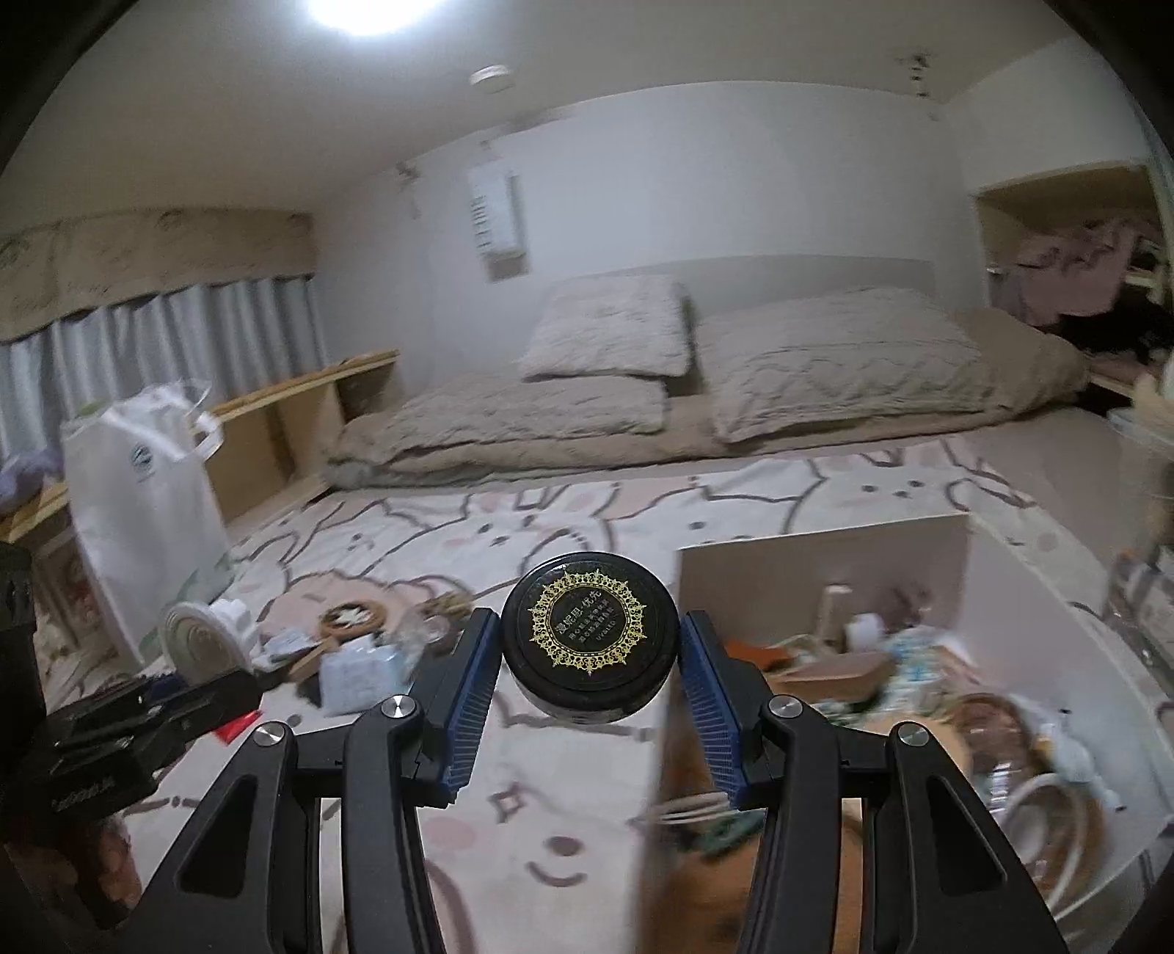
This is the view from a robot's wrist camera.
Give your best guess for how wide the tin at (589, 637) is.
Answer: I'd estimate 4.5 cm.
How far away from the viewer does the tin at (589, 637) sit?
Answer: The tin at (589, 637) sits about 11.0 cm away.
